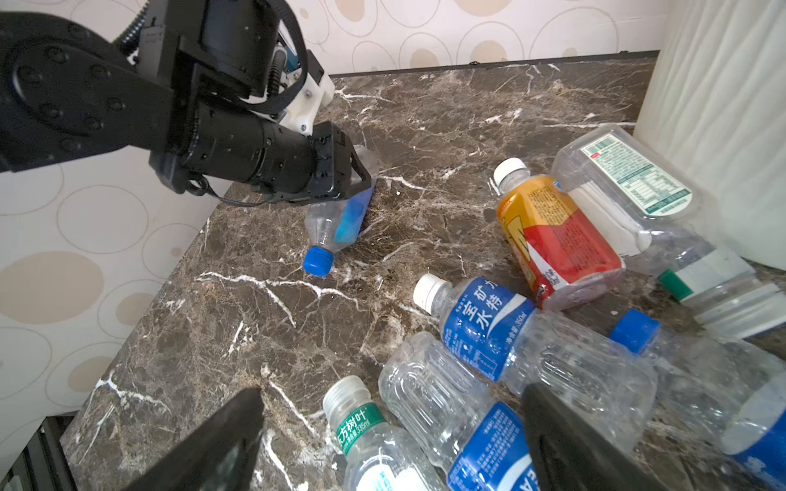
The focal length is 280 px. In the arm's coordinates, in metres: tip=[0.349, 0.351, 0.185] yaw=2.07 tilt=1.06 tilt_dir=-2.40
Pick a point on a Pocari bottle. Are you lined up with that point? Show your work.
Pocari bottle: pixel (465, 428)
Spot straight below the gripper: (453, 408)
Gap right in the picture ≈ 0.006 m
Gap up in the picture ≈ -0.010 m
Picture right, in the arm's axes = (cos(yaw), sin(yaw)) = (cos(2.07), sin(2.07)) = (-0.479, 0.878)
Picture up, in the arm's axes = (-sin(yaw), cos(yaw)) = (-0.878, -0.479)
Move = gap right × picture right + gap up × picture up = 0.006 × (-0.479, 0.878) + (-0.010) × (-0.878, -0.479) = (0.006, 0.010) m
Target = tip + move = (0.349, 0.351) + (0.006, 0.010) = (0.355, 0.361) m
Length of the move = √(0.006² + 0.010²) = 0.012 m
Lined up (within 0.02 m)? 0.012 < 0.02, so yes
